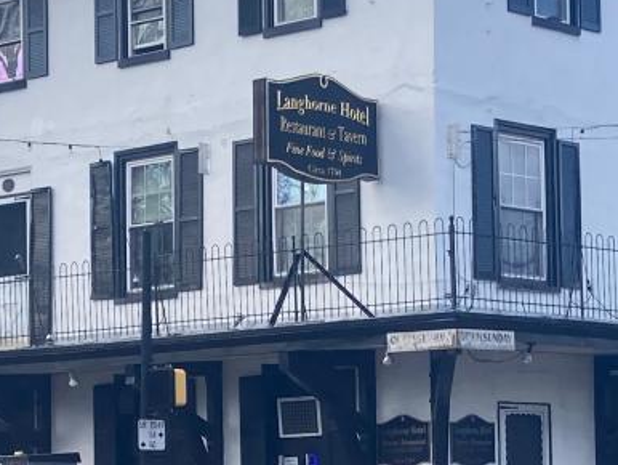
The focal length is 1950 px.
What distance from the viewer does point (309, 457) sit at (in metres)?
23.6

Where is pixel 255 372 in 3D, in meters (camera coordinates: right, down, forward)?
(-0.66, 1.73, 24.01)

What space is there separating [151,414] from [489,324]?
12.4ft

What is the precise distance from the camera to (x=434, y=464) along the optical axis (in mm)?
21825

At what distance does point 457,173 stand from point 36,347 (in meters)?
6.61

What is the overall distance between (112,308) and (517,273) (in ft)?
18.4

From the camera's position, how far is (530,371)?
23.2 metres

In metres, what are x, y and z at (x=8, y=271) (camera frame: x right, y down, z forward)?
(-4.16, 0.55, 27.11)

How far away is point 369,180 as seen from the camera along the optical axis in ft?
73.7

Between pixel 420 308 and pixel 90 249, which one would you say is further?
pixel 90 249

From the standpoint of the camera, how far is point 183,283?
24.7 metres

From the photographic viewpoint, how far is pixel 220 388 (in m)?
24.3

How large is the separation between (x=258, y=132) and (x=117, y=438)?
612cm

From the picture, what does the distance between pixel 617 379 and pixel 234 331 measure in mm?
4908

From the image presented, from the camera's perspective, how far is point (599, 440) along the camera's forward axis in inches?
944

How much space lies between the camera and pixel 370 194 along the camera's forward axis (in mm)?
22730

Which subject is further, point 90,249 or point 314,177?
point 90,249

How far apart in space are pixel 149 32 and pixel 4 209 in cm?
352

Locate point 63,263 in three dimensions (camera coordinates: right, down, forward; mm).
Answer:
(-3306, 423, 26303)

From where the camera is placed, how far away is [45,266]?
26.5 m
